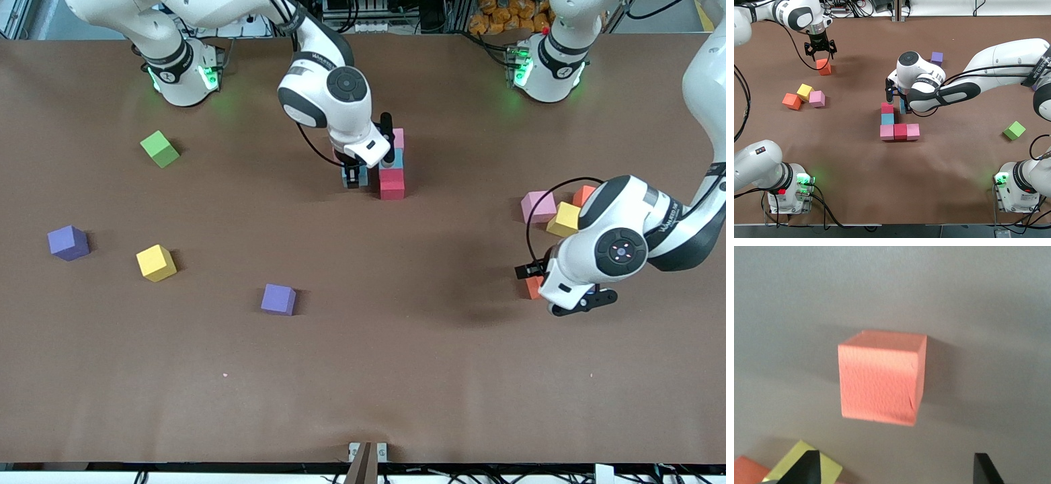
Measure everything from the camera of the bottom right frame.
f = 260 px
By how much should the gripper move forward to bring its tips level with the lone orange block at (881, 376)?
34 millimetres
How far should the hand move laterally to line up with the lone orange block at (881, 376)?
left 13 millimetres
For the gripper to line up with the lone orange block at (881, 376), what vertical move in the gripper frame is needed?
up 52 millimetres
